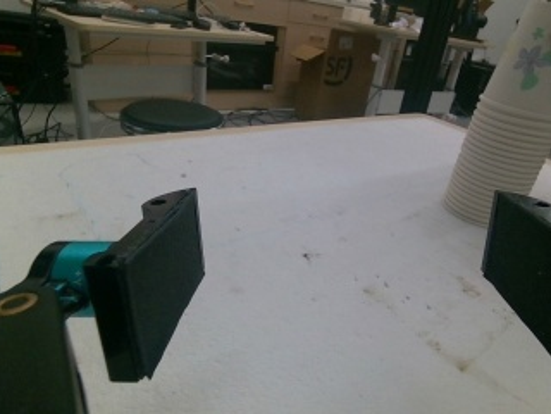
### How far is the point at (324, 280) from where the picture was taken?
1. 175 mm
2. 124 mm
3. 247 mm
4. 348 mm
3

### Check which of the point at (260, 259) and the point at (438, 373) is farther from the camera.
1. the point at (438, 373)
2. the point at (260, 259)
2

### how much behind the point at (446, 204) is the point at (371, 19)
1. 2163 mm
2. 1318 mm
1

### Give me the depth of the point at (348, 99).
1. 4923 mm
2. 2735 mm
2

### Roughly how far is the point at (260, 259) from the point at (446, 204) in the actual scene?
1. 109 mm
2. 210 mm
2

### How far does the camera sit from the point at (419, 185)?
1. 406 mm
2. 809 mm
1

